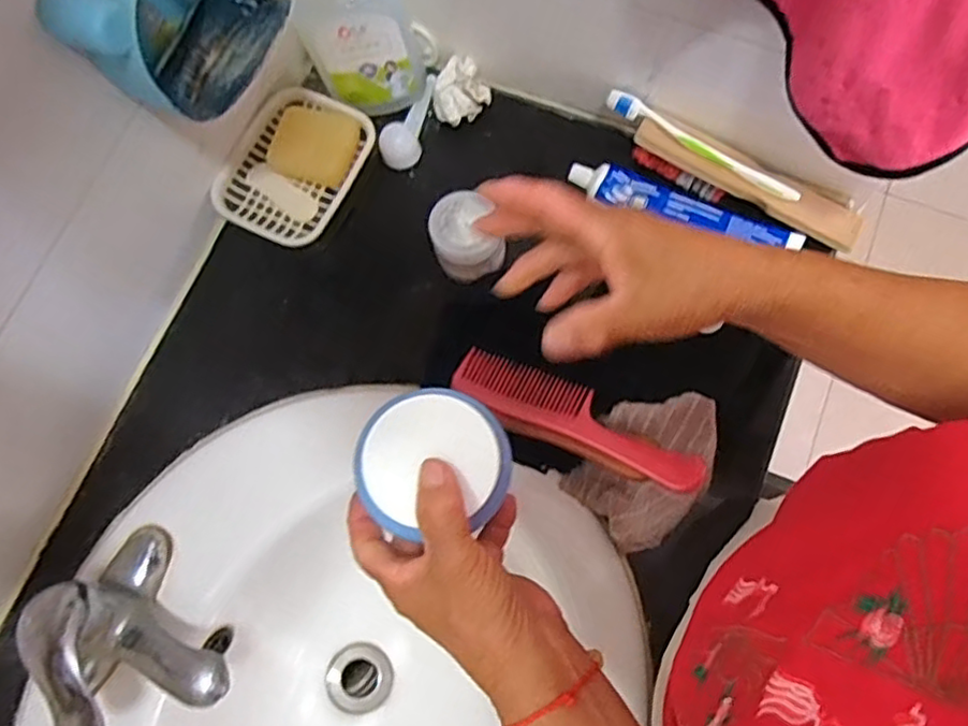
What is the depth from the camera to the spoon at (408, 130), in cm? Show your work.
Edges: (427, 74), (408, 171)
Actual span across the view: about 8.9 cm
Span in the image = sqrt((427 - 408)^2 + (171 - 74)^2) = 99 px
Focal length: about 680 px
Distance from the camera = focal length * actual span / span in the image = 680 * 8.9 / 99 = 61.1 cm
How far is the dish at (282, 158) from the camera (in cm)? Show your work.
Edges: (335, 100), (253, 234)
Actual span across the view: about 13.6 cm
Span in the image = sqrt((335 - 253)^2 + (234 - 100)^2) = 157 px
Distance from the camera = focal length * actual span / span in the image = 680 * 13.6 / 157 = 58.9 cm
